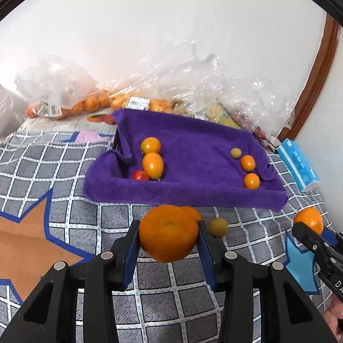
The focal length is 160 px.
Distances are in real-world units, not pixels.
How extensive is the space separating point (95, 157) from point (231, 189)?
22.0cm

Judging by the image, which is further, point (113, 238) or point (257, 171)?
point (257, 171)

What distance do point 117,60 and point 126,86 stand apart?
0.098 metres

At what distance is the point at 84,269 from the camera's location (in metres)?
0.064

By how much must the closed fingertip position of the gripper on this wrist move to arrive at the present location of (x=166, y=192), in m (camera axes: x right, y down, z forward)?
(-0.004, -0.018, 0.079)

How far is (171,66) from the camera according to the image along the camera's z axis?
0.355 metres

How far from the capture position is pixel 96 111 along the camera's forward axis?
0.369 metres

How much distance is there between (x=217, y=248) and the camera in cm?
8.0

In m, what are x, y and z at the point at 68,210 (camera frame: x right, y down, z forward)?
(-0.129, 0.047, 0.170)

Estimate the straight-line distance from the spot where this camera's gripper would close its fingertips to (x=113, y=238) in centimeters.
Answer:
9.0

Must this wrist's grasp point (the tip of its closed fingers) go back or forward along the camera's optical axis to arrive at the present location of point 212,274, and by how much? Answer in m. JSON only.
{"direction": "back", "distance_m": 0.061}

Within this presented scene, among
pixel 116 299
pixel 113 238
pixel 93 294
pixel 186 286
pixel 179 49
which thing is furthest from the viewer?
pixel 179 49

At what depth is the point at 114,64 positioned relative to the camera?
0.364 meters

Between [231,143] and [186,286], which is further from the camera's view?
[231,143]

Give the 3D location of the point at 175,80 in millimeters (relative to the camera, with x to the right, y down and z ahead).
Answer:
(12, -242, 382)

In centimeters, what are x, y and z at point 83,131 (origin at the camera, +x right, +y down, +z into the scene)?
(-18.1, -8.6, 29.4)

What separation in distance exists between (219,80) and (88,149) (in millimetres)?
365

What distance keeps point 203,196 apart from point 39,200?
0.779 ft

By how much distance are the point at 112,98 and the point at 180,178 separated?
0.288 m

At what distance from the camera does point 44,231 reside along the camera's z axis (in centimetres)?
14.4

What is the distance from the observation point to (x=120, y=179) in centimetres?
19.2

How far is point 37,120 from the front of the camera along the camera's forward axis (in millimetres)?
294

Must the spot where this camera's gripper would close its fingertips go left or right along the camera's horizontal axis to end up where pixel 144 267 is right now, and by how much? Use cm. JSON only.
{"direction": "left", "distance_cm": 2.7}

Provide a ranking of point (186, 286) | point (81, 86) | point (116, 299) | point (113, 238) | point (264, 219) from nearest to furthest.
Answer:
point (116, 299), point (186, 286), point (113, 238), point (264, 219), point (81, 86)

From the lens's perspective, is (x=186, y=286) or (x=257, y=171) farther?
(x=257, y=171)

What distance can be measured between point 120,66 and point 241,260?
0.491 meters

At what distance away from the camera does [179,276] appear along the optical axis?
15.8cm
